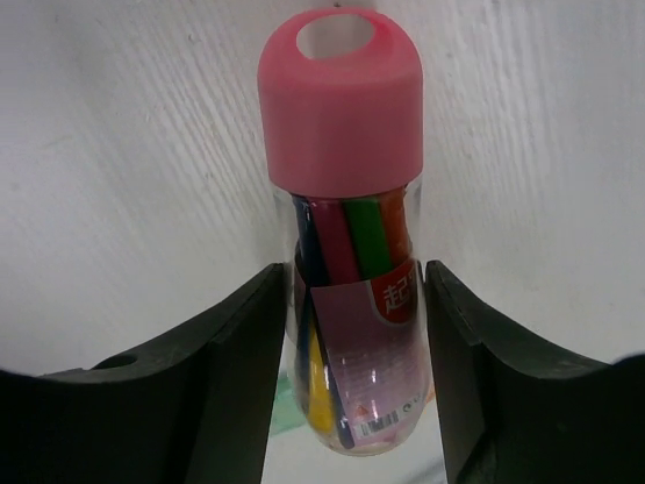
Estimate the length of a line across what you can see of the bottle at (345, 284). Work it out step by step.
True size ≈ 12.9 cm
Opposite edges: (338, 9), (350, 454)
Apparent size = √((350 − 338)² + (454 − 9)²) = 445 px
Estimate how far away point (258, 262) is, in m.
0.18
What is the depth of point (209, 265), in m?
0.18
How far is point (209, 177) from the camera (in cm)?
16.2
